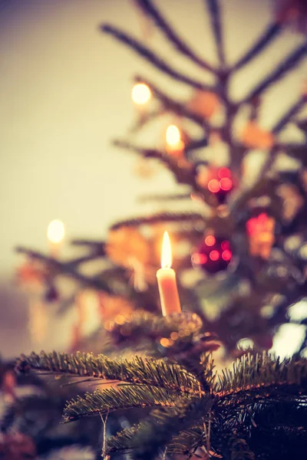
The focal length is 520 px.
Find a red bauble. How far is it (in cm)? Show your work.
Location: (213, 254)
Edges: (196, 266), (229, 242)
Size in pixels = √((229 - 196)² + (266 - 242)²) = 41 px
Physical size ≈ 4.5 cm
Distance = focal length · physical size / size in pixels = 520 · 4.5 / 41 = 57.1 cm
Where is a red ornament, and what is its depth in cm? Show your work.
Location: (261, 234)
Edges: (260, 256), (262, 212)
Size in pixels = √((262 - 260)² + (256 - 212)²) = 44 px
Physical size ≈ 5.2 cm
Distance = focal length · physical size / size in pixels = 520 · 5.2 / 44 = 61.5 cm
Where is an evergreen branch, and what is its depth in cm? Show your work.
Location: (112, 369)
Edges: (18, 359), (198, 382)
Size in pixels = √((198 - 18)² + (382 - 359)²) = 181 px
Physical size ≈ 11.6 cm
Distance = focal length · physical size / size in pixels = 520 · 11.6 / 181 = 33.3 cm
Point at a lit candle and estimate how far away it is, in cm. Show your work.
Location: (167, 280)
Edges: (164, 232), (170, 313)
Size in pixels = √((170 - 164)² + (313 - 232)²) = 81 px
Physical size ≈ 5.7 cm
Distance = focal length · physical size / size in pixels = 520 · 5.7 / 81 = 36.6 cm
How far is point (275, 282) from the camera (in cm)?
58.6
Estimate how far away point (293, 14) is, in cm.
46.3
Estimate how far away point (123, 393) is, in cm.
33.9
